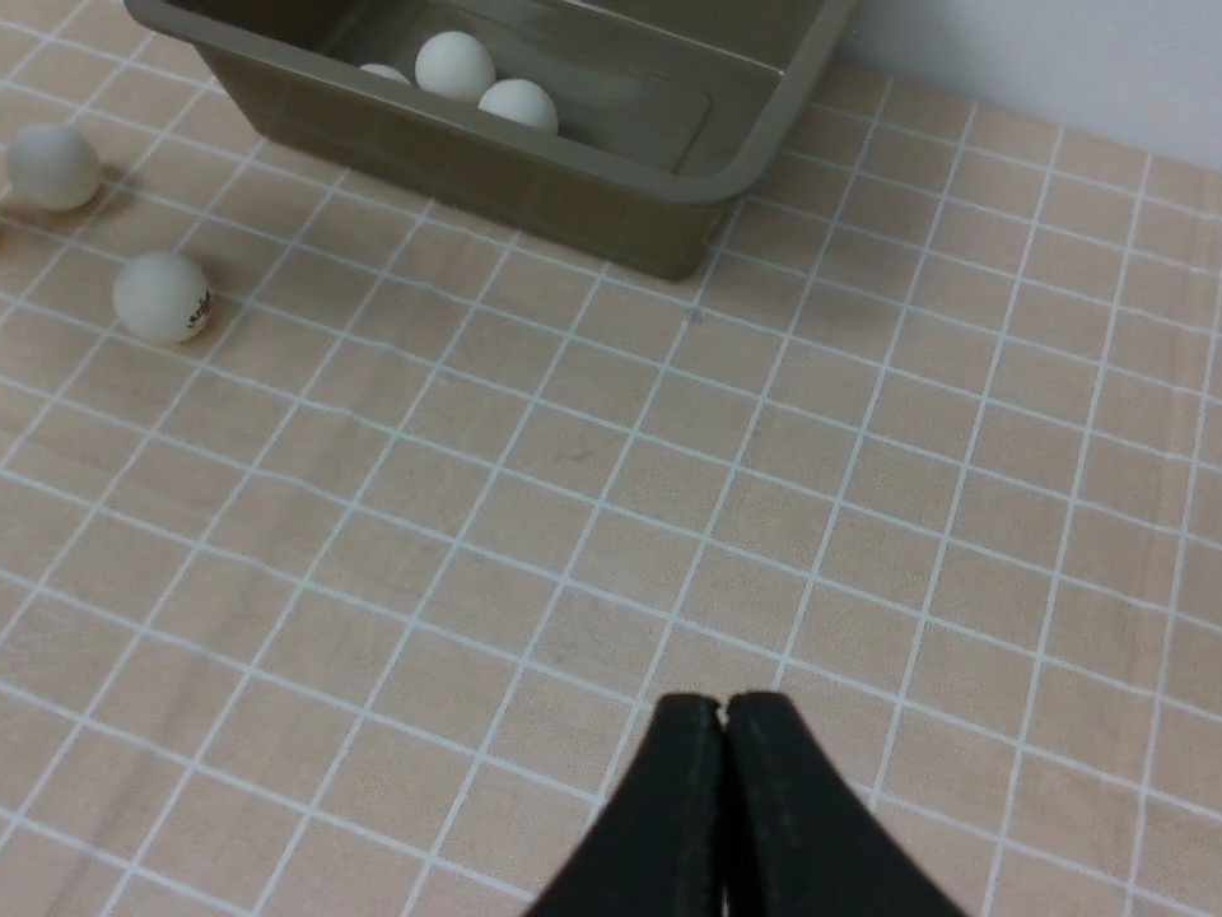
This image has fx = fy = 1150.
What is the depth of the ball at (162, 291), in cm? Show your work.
True size ~ 4.0 cm
Endpoints: (162, 252), (162, 345)
Apparent size = 345 - 252 = 93 px
Depth = focal length * true size / apparent size = 1150 * 4.0 / 93 = 49.5 cm
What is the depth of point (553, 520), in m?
0.491
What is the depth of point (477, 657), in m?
0.456
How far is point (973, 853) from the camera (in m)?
0.428
